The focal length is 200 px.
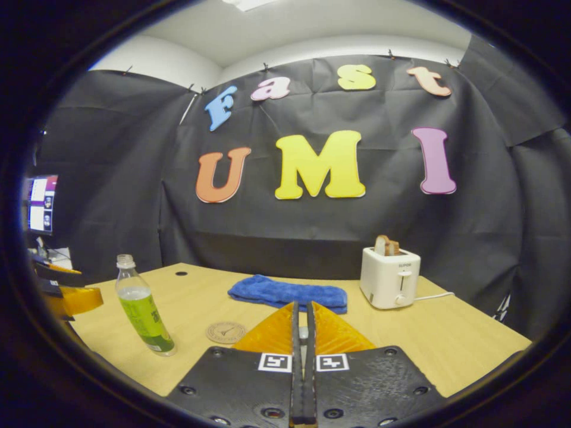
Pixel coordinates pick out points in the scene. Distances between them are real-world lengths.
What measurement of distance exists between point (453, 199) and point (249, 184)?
0.823 m

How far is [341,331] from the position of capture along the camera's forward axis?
0.088 meters

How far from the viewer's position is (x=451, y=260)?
1.572 feet

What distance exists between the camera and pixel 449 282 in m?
0.471

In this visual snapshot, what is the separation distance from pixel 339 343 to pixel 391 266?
37.9 centimetres

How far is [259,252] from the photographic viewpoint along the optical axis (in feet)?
2.444

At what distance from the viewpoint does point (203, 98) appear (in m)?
1.113

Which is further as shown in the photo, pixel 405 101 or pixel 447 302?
pixel 405 101

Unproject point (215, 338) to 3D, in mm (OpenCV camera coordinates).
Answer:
(-146, 272, 280)

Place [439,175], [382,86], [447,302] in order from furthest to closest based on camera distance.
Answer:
[382,86], [439,175], [447,302]

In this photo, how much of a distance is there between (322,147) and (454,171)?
21.23 inches

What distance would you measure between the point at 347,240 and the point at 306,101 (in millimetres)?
772

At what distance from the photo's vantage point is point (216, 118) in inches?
39.69

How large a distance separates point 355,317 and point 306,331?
0.372 metres

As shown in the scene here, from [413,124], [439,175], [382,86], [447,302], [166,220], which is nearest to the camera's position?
[447,302]

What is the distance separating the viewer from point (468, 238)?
447 mm

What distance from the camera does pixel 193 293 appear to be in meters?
0.508

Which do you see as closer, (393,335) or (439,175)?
(393,335)

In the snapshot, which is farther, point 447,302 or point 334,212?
point 334,212

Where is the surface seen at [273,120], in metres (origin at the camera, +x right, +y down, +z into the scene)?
(-0.071, -0.521, 0.841)

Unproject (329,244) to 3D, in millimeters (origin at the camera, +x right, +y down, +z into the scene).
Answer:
(154, 121, 654)

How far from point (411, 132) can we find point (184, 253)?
1238 mm

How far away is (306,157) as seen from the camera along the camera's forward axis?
0.743 meters
